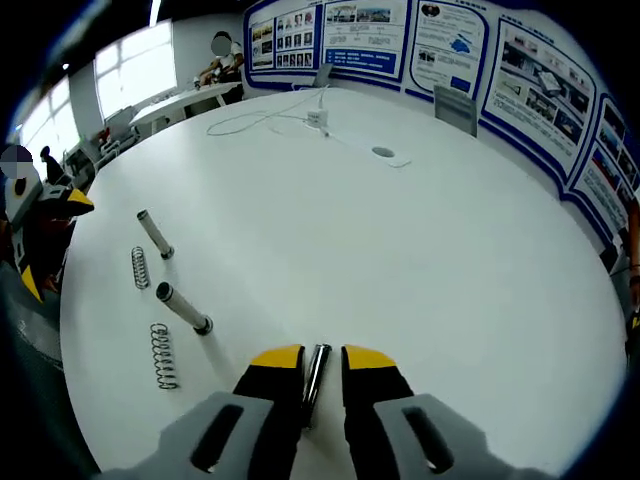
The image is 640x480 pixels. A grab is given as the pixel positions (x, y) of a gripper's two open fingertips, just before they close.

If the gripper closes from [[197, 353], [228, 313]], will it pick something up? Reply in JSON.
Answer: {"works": false, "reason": "misses"}

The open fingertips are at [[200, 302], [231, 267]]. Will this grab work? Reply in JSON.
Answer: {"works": false, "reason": "finger_hits_object"}

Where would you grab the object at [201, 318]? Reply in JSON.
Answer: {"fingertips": [[172, 330], [200, 293]]}

